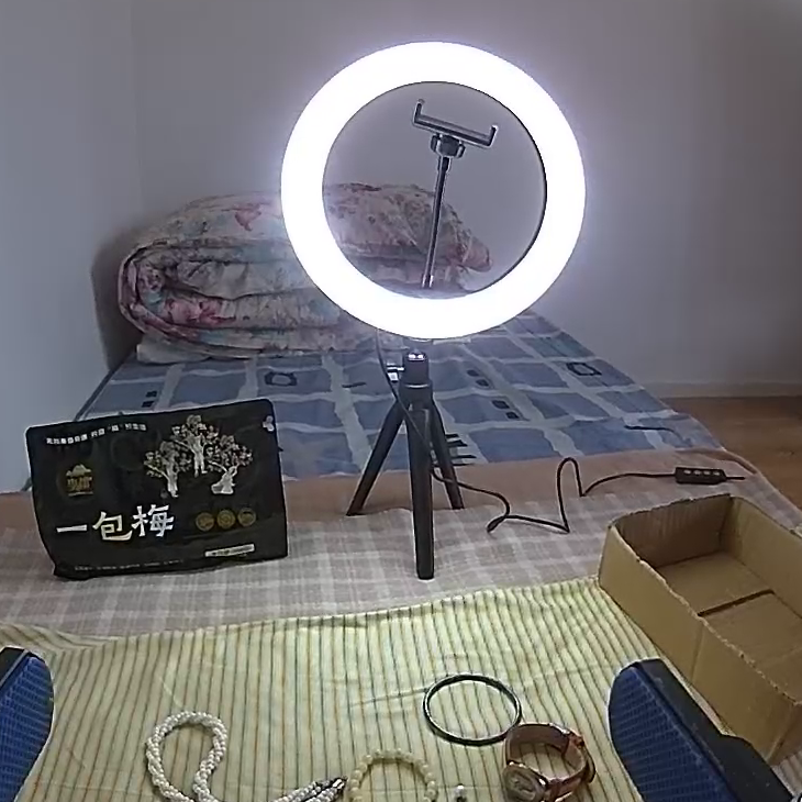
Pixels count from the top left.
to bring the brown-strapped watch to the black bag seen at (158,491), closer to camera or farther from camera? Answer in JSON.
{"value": "farther"}
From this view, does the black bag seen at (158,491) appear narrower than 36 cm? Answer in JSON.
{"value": true}
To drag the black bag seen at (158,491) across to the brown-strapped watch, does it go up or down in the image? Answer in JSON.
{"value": "down"}
